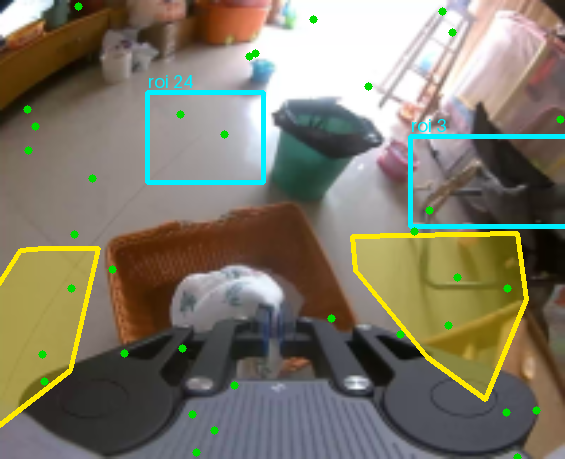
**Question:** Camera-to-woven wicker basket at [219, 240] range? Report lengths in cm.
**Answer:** About 49.2 cm

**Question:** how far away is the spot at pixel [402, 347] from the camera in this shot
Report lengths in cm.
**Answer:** About 7.7 cm

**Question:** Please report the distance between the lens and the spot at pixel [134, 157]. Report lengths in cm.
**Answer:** About 73.9 cm

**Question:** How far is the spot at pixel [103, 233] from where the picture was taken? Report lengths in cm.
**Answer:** About 59.4 cm

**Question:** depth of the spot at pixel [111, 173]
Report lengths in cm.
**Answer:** About 69.0 cm

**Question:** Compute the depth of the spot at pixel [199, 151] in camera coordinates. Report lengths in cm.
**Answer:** About 81.3 cm

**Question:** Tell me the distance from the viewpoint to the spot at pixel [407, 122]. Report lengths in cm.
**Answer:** About 137.7 cm

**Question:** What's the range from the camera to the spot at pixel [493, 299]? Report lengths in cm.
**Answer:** About 85.2 cm

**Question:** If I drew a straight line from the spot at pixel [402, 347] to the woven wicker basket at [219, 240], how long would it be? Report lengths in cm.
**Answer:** About 44.5 cm

